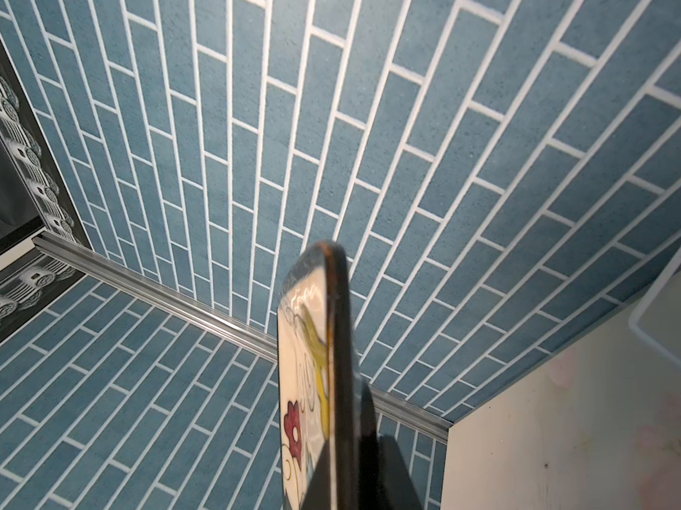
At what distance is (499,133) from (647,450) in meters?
0.295

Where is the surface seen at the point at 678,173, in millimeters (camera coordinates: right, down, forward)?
(306, -69, 291)

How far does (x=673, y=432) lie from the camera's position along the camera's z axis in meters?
0.259

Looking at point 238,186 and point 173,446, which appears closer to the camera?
point 238,186

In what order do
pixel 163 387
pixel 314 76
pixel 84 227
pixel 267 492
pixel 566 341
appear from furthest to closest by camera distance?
pixel 84 227, pixel 163 387, pixel 267 492, pixel 566 341, pixel 314 76

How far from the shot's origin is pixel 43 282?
733 mm

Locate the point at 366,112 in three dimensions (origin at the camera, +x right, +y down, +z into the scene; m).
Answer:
(0.029, -0.141, 0.359)

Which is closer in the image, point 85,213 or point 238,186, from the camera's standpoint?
point 238,186

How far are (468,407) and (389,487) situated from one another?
65.5 cm

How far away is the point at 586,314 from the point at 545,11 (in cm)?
33.3

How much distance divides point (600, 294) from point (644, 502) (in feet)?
0.683

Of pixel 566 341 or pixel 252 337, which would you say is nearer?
pixel 566 341

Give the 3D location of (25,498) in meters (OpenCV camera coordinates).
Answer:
(-0.465, 0.337, 0.511)

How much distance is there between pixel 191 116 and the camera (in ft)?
1.456

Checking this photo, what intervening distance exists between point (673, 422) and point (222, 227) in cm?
58.3

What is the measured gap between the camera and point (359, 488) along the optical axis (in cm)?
6.6

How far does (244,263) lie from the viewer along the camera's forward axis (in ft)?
1.978

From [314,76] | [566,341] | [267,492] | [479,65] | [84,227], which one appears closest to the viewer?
[479,65]

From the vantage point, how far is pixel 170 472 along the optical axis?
1.863ft

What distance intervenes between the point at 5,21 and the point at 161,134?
21.1cm

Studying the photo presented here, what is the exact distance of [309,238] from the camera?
50.6 cm

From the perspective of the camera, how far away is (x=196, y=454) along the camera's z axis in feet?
1.943

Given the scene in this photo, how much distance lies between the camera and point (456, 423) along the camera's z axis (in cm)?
67.4
